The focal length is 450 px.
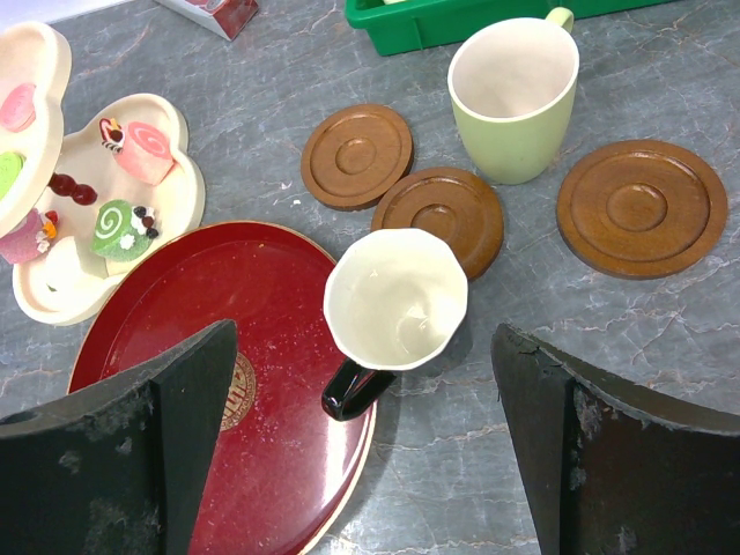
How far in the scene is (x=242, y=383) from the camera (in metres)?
0.390

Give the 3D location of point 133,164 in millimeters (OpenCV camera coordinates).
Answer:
(-244, -119, 468)

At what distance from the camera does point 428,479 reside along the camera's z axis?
12.77 inches

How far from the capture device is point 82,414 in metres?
0.077

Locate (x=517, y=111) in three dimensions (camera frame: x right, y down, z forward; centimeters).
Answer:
(12.1, -13.6, 36.5)

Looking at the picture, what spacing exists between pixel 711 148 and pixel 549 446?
343 mm

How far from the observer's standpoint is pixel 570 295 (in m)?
0.334

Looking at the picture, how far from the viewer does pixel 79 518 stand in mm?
70

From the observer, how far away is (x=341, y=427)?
35.0 centimetres

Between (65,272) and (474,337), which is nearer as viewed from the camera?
(474,337)

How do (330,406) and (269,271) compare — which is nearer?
(330,406)

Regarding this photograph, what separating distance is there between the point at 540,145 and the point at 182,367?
28.5cm

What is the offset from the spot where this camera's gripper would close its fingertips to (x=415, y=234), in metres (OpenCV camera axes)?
(0.029, -0.044, 0.112)

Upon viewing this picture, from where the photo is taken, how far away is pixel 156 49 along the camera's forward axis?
1.922 ft

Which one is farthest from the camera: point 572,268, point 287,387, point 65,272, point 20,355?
point 20,355

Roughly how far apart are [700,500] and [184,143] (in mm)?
541

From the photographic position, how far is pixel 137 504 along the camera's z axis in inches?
3.40

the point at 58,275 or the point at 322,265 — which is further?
the point at 58,275

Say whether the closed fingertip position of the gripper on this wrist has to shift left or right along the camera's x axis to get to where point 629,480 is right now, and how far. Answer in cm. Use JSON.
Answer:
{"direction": "right", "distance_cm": 4.5}

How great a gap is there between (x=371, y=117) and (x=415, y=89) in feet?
0.172

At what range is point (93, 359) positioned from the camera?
1.423ft

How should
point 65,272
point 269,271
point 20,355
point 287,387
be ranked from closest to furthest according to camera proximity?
1. point 287,387
2. point 269,271
3. point 65,272
4. point 20,355

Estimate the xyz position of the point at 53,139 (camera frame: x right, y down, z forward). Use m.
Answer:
(-0.246, -0.110, 0.351)

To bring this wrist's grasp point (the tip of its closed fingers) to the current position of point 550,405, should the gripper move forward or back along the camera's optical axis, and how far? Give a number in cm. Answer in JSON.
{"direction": "back", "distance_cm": 4.6}

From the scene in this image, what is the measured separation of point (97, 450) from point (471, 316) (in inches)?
12.00

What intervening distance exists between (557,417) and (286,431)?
0.982 feet

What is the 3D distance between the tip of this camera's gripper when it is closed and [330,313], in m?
0.116
